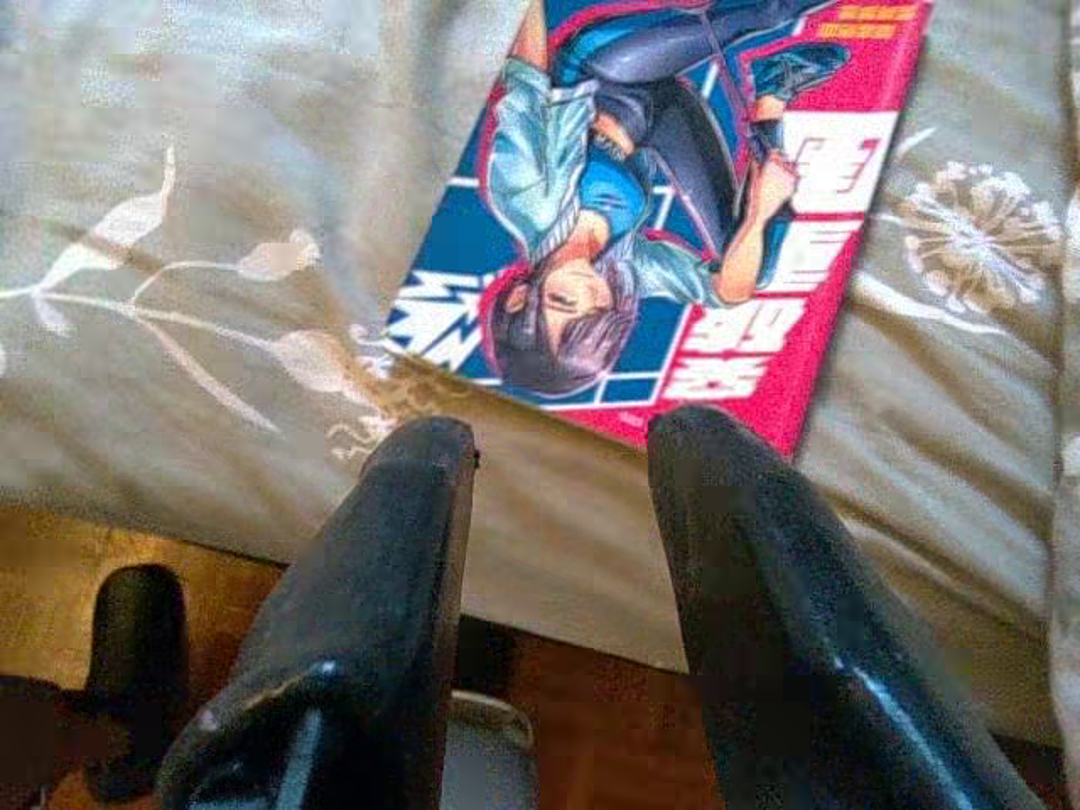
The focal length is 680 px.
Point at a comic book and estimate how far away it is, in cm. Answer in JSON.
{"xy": [638, 248], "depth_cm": 24.3}
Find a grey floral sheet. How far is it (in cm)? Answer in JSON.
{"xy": [226, 169], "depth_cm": 25.0}
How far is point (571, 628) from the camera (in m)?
0.26
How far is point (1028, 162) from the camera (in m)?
0.25
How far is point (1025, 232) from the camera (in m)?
0.24
